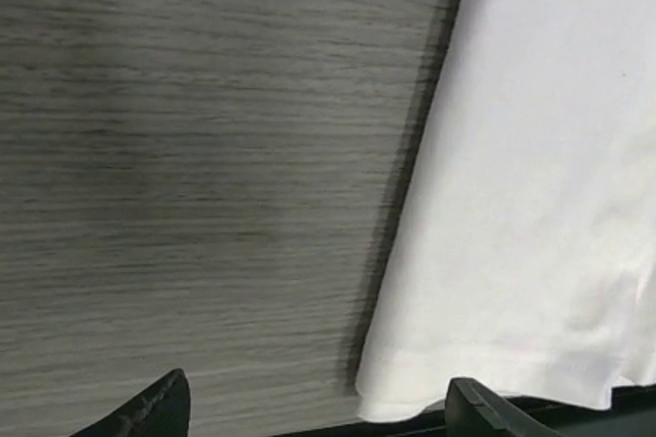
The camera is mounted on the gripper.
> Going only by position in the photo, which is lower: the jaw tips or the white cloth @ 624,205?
The jaw tips are lower in the photo.
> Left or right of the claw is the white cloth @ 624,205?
From what I can see, right.
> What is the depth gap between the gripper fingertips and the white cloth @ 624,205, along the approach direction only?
8.9 centimeters.
